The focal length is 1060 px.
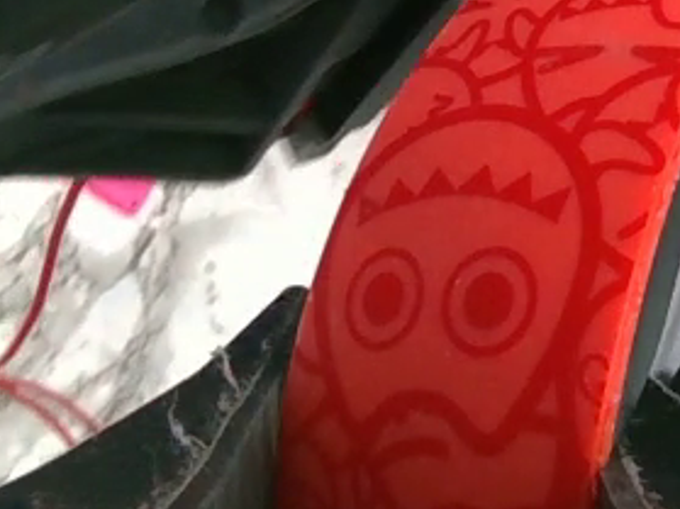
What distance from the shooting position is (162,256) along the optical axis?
1.895ft

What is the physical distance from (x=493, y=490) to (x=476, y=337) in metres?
0.01

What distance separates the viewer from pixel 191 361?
1.841 feet

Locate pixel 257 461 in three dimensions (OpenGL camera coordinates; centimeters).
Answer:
(-0.7, -1.9, -10.2)

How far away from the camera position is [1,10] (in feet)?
0.72

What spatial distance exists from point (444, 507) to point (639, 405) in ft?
0.07

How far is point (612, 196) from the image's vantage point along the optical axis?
9.2cm

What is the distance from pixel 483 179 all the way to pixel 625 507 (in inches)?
1.41

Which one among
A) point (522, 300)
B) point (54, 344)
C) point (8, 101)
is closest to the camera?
point (522, 300)

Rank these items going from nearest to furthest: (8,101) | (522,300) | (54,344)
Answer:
(522,300), (8,101), (54,344)

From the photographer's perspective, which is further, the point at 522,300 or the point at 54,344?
the point at 54,344

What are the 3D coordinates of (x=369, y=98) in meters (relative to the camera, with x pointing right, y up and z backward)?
(0.007, 0.035, -0.232)

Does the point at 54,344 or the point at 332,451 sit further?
the point at 54,344

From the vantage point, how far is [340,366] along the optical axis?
4.07 inches

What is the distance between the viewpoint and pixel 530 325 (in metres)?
0.09

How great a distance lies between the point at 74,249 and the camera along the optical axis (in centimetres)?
55.0

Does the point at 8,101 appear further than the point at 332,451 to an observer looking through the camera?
Yes

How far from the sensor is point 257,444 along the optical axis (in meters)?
0.10

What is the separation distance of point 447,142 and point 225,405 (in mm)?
33

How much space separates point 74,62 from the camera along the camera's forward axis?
205 mm

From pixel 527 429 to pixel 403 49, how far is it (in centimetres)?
13.9

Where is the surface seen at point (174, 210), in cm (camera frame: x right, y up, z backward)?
(-8.8, 2.5, -59.4)
